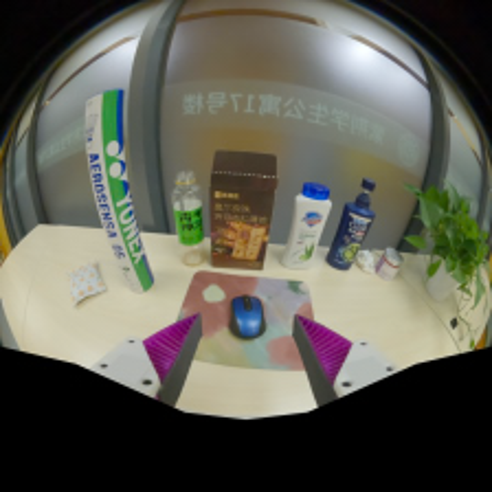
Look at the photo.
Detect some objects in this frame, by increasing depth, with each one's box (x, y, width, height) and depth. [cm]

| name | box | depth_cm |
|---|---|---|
| blue computer mouse | [231, 294, 35, 44] | 31.0 |
| brown cardboard box | [211, 152, 66, 118] | 32.2 |
| white bottle blue cap | [303, 182, 26, 18] | 34.2 |
| clear plastic bottle | [171, 171, 33, 95] | 34.8 |
| dark blue pump bottle | [327, 178, 49, 92] | 37.6 |
| floral mouse pad | [178, 272, 136, 99] | 37.6 |

